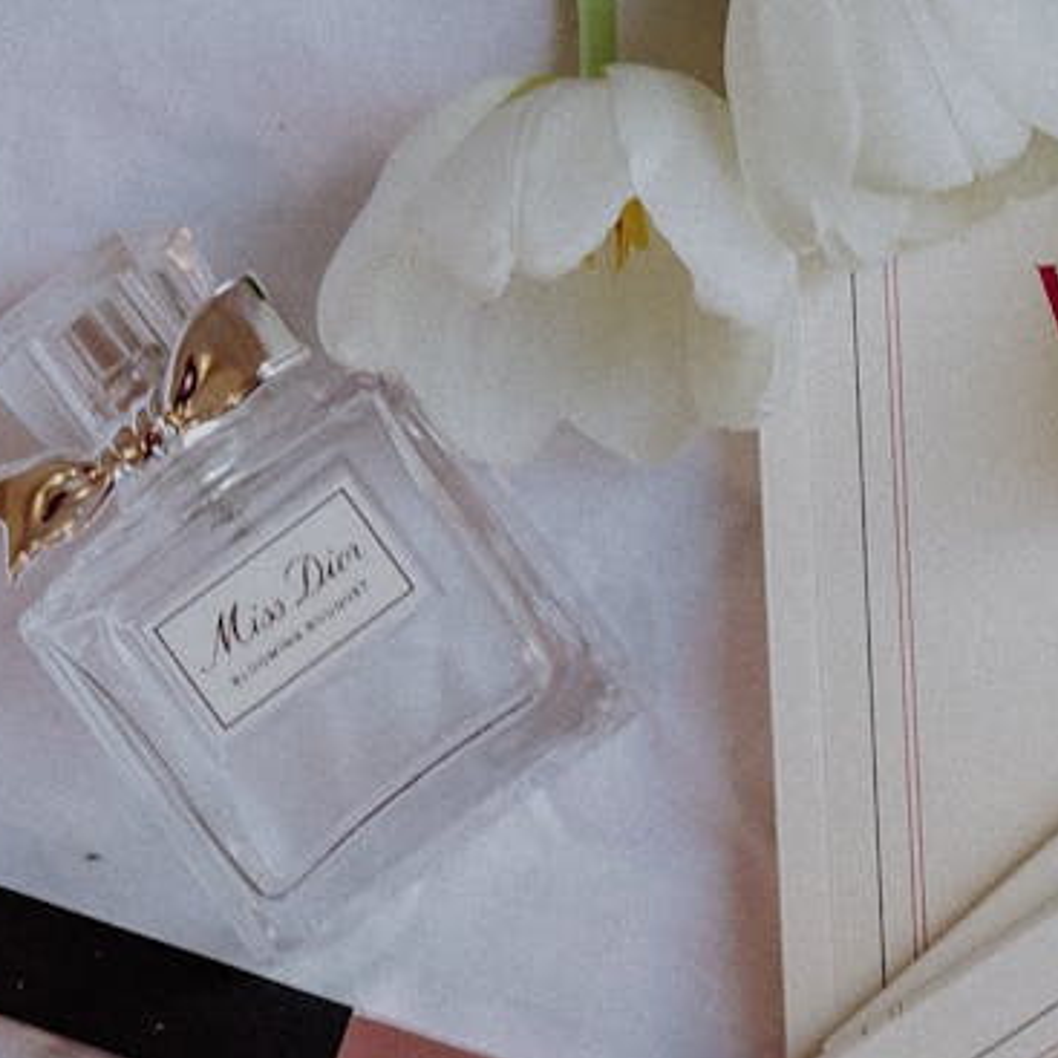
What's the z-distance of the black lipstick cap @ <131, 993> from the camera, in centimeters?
61.2
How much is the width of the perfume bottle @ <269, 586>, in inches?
2.4
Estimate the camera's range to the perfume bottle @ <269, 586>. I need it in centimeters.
61.0
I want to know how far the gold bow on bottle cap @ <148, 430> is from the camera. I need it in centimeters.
58.6
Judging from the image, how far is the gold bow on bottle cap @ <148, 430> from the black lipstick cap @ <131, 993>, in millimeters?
82
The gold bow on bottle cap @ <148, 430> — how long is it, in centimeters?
4.5
